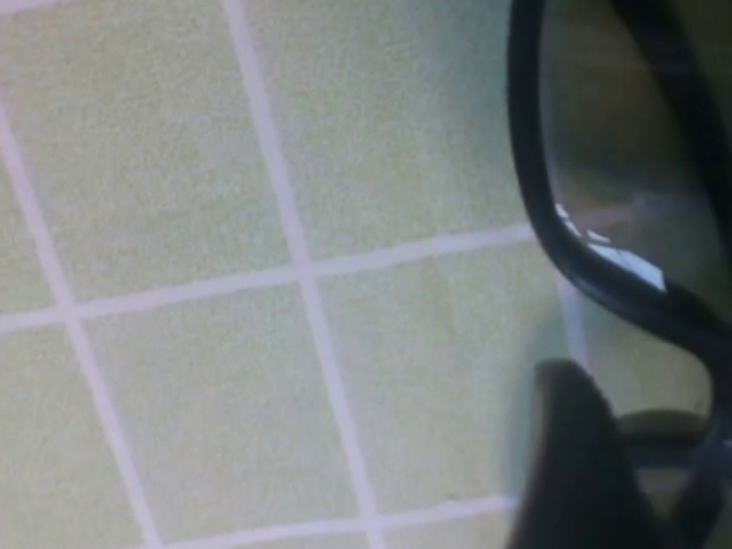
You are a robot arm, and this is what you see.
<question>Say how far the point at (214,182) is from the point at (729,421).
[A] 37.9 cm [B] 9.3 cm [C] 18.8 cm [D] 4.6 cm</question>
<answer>[B]</answer>
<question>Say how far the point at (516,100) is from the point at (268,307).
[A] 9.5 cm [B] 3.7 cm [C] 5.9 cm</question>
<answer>[C]</answer>
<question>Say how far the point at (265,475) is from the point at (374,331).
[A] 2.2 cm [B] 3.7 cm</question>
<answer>[B]</answer>
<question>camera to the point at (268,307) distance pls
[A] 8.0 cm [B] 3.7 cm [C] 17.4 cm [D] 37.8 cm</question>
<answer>[C]</answer>
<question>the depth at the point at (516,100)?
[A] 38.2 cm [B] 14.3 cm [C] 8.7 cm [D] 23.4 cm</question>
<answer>[B]</answer>
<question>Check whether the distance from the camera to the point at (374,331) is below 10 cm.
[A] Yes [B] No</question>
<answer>[B]</answer>
